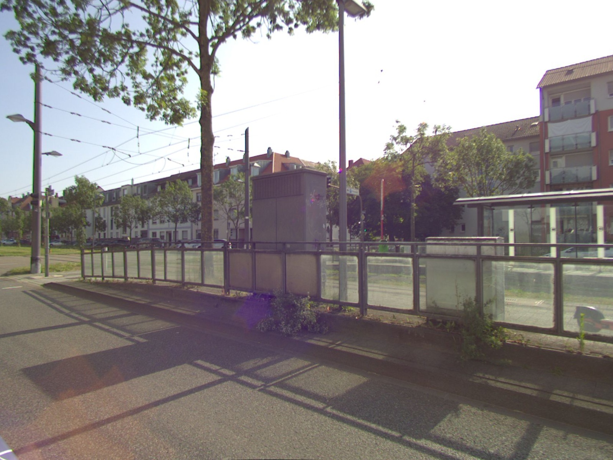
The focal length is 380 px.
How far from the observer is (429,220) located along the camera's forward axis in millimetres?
40411

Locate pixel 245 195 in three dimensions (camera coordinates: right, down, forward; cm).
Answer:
(-720, -394, 4463)

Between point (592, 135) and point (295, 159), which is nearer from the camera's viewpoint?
point (592, 135)

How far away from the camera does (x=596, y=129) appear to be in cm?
3249

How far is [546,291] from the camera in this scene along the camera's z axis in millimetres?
3992

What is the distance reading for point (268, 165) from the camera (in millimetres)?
54622

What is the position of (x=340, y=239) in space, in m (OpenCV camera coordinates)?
(0.48, 0.13, 5.50)

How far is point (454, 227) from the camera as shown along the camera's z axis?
1621 inches

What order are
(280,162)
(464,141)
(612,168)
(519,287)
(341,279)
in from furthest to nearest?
(280,162) → (612,168) → (464,141) → (341,279) → (519,287)

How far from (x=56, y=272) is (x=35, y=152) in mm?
4924

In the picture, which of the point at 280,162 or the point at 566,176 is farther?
the point at 280,162

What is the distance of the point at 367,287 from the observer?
7.79 m

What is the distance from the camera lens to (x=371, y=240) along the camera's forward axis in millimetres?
5076

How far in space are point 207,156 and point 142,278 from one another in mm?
3279

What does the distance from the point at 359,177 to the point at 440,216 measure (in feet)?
30.6

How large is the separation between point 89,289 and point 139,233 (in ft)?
231

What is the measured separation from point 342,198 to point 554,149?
116 feet

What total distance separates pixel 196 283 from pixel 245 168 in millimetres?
51243

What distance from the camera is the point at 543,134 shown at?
34.6 metres

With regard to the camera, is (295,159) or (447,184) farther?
(295,159)

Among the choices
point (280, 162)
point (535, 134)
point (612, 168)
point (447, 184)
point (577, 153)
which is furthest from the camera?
point (280, 162)

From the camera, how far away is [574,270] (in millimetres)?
3828

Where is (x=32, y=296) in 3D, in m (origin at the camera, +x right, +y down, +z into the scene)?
(-6.98, 1.66, 9.23)
